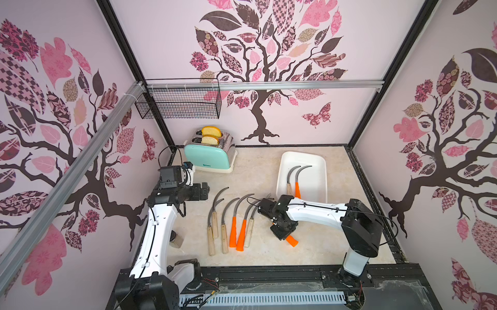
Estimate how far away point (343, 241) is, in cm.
85.2
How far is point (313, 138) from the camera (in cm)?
125.3
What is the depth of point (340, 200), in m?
0.992
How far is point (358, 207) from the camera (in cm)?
48.3
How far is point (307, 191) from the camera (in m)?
1.002
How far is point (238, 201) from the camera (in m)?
0.985
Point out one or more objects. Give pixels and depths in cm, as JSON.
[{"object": "mint green toaster", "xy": [220, 158], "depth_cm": 101.1}, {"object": "pale bread slice", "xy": [207, 140], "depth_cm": 99.9}, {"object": "yellow bread slice", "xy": [218, 133], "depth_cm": 103.5}, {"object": "wooden handle sickle", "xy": [210, 239], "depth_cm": 84.5}]
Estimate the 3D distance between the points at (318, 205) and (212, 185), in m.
0.645
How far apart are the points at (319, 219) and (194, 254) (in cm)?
58.3
